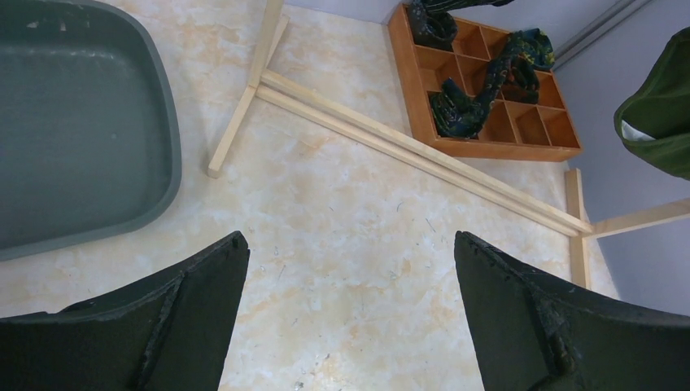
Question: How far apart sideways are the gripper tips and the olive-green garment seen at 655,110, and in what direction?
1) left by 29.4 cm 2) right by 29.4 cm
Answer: 2

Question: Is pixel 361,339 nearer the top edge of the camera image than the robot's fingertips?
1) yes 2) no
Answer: 2

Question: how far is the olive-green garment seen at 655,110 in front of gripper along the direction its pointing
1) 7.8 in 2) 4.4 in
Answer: 1

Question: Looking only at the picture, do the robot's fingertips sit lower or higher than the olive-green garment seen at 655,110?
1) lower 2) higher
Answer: 1

